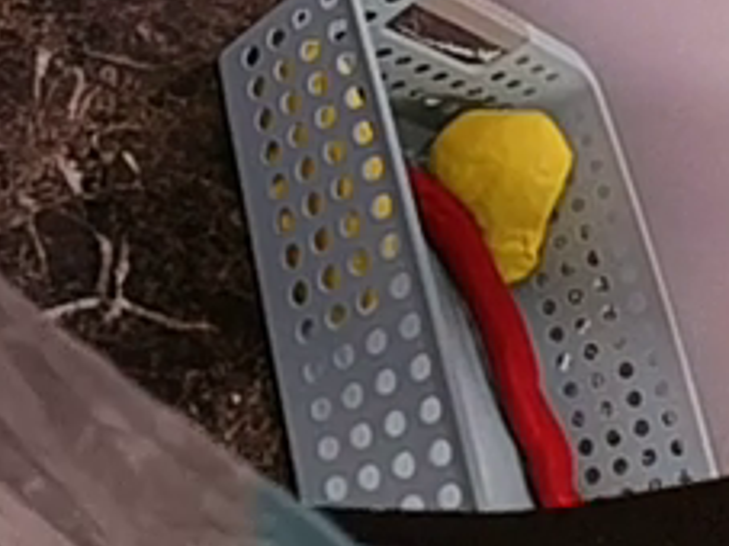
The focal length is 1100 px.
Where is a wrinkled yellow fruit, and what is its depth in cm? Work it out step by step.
Pixel: (505, 162)
Edges: (470, 112), (548, 230)
Size in pixels = sqrt((548 - 470)^2 + (230 - 112)^2) = 141 px
Physical size: about 6.9 cm
Distance from the camera = focal length * physical size / size in pixels = 1100 * 6.9 / 141 = 53.8 cm
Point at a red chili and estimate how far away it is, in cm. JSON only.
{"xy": [550, 467], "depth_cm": 49.0}
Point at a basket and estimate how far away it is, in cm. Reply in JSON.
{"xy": [342, 85], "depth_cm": 40.8}
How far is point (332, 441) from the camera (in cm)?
37.9
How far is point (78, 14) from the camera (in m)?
0.423
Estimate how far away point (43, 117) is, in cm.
38.5
